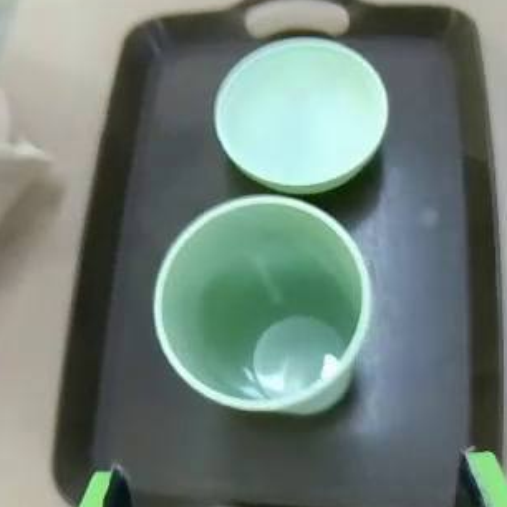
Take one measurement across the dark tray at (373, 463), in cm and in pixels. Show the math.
Real span ≈ 28.4 cm
Edge pixels: (83, 245), (497, 297)
Span in the image = √((497 − 83)² + (297 − 245)²) = 417 px
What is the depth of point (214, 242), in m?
0.263
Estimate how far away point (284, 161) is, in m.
0.420
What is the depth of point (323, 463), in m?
0.367
